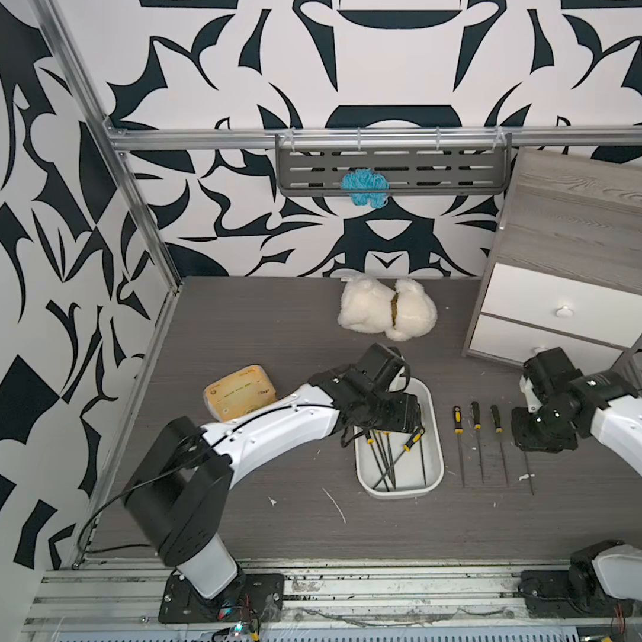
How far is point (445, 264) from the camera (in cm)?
124.2
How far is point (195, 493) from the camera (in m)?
0.483
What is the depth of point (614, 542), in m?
0.675
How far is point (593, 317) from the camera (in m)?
0.809
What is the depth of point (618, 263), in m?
0.818
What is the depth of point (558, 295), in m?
0.809
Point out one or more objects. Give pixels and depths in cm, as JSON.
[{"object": "white perforated cable duct", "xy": [522, 639], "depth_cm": 71.9}, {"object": "teal crumpled cloth", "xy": [363, 186], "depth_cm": 92.5}, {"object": "white plush toy", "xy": [404, 311], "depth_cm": 105.0}]
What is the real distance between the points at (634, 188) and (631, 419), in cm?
57.3
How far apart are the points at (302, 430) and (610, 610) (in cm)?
61.6
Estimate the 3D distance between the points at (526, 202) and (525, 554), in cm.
68.4
